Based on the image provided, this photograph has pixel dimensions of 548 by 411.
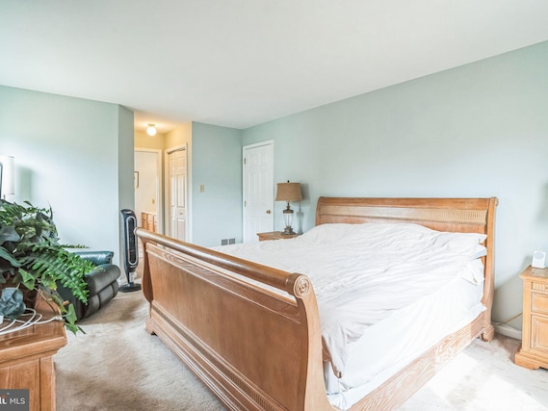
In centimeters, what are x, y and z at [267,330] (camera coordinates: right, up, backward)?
(-3, -56, -134)

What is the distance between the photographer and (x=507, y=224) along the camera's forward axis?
8.43 feet

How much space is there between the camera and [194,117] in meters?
4.68

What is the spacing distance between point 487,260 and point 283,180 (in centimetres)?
282

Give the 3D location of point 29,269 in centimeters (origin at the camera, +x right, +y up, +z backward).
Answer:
(-67, -17, -81)

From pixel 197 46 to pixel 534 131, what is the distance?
110 inches

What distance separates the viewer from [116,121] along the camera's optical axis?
397cm

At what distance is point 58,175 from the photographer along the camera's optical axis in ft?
11.9

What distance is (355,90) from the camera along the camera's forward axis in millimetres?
3474

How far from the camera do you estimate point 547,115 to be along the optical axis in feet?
7.77

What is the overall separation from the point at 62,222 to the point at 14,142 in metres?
1.03

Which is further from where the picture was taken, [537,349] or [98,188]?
[98,188]

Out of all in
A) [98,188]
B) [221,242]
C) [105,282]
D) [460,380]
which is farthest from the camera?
[221,242]

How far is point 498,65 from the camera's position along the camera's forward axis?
2589 mm

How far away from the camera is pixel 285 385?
1.26 m

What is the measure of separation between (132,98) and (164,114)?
0.75 m

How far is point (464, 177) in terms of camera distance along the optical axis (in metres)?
2.79

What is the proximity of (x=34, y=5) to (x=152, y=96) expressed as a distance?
1.78 metres

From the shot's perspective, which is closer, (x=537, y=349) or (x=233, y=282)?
(x=233, y=282)

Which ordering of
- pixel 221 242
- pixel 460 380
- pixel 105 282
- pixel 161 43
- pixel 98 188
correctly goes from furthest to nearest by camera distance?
1. pixel 221 242
2. pixel 98 188
3. pixel 105 282
4. pixel 161 43
5. pixel 460 380

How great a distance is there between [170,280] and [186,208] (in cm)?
294

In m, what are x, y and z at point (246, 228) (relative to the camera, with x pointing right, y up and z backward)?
(-0.51, -0.42, -5.38)
